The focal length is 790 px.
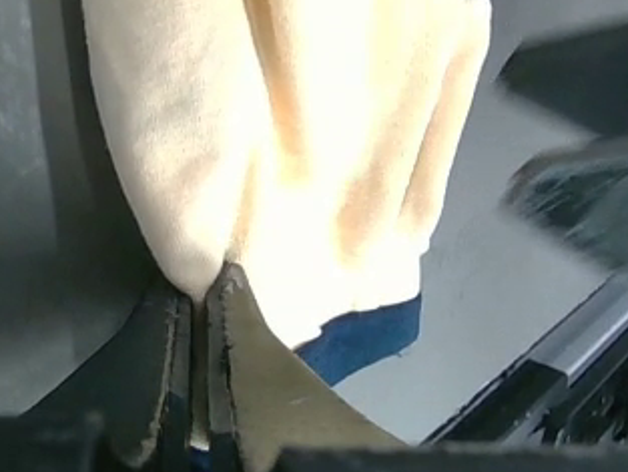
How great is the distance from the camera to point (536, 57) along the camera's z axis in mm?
183

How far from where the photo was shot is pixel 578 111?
18.6 cm

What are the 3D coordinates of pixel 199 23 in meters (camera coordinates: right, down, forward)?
(-0.017, -0.031, 0.111)

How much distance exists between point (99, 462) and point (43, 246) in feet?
0.299

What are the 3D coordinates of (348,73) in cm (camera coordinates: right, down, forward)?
(0.6, -2.8, 13.5)

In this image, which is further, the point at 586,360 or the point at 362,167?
the point at 586,360

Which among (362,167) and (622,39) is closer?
(362,167)

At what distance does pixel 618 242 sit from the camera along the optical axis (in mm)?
133

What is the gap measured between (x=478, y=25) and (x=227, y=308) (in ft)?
0.229

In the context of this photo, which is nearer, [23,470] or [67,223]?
[23,470]

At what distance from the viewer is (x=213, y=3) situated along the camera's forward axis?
0.111 meters

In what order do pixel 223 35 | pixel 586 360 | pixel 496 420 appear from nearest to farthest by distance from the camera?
1. pixel 223 35
2. pixel 496 420
3. pixel 586 360

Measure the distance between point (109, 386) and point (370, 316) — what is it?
99 mm

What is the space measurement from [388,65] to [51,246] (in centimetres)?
6.6

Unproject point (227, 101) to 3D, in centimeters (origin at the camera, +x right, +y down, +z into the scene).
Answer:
(-1.3, -2.1, 11.9)

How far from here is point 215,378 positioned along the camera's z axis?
0.304 ft

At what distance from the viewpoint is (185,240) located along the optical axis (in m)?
0.126

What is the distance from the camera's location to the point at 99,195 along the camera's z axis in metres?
0.129

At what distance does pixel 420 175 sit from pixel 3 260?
8.2cm

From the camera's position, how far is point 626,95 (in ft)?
0.597

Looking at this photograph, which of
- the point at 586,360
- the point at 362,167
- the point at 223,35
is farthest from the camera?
the point at 586,360

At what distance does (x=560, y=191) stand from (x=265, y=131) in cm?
4.8

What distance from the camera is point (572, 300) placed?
14.30 inches
